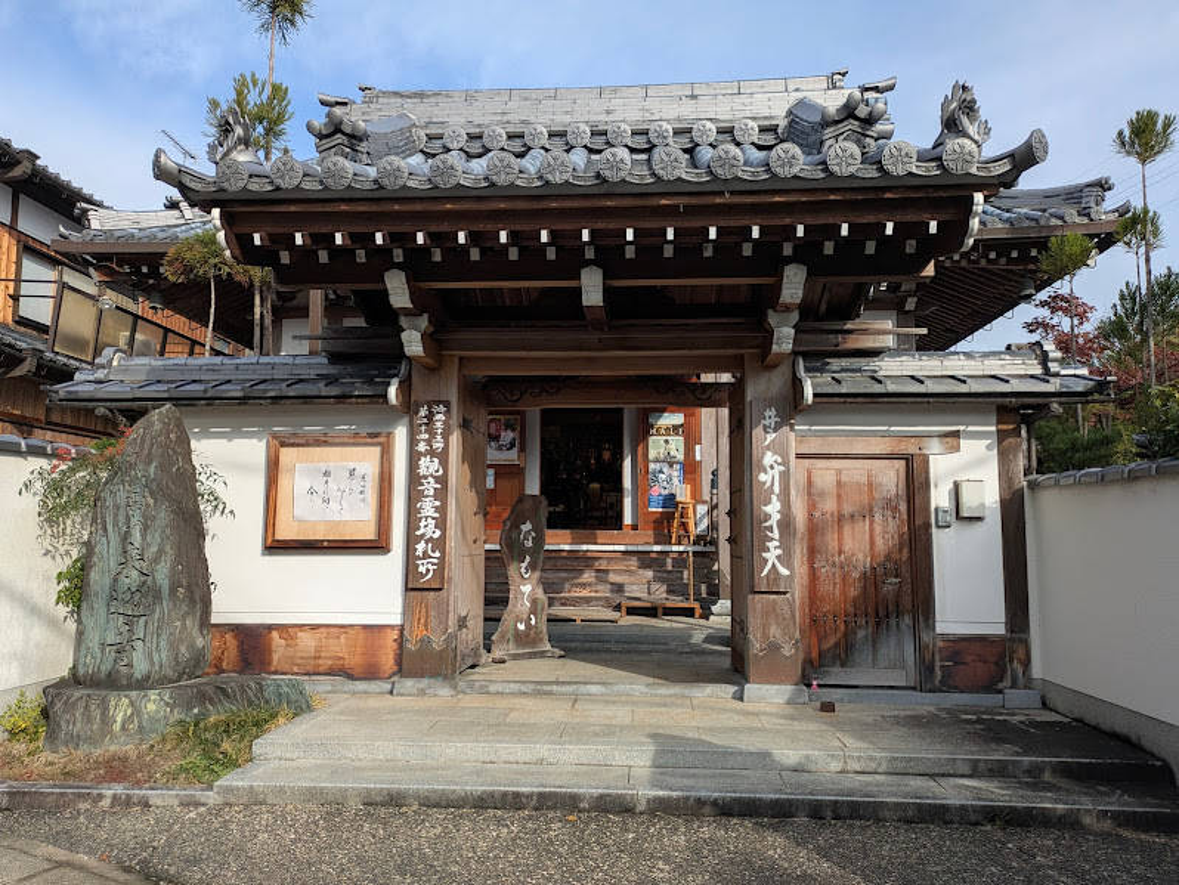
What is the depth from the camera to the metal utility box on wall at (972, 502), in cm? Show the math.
Opposite edges: (970, 479), (970, 520)
True span across the view: about 35.7 cm
Span in pixels = 520 - 479 = 41 px
Focal length: about 770 px
Distance = focal length * true span / span in pixels = 770 * 35.7 / 41 = 670.5 cm
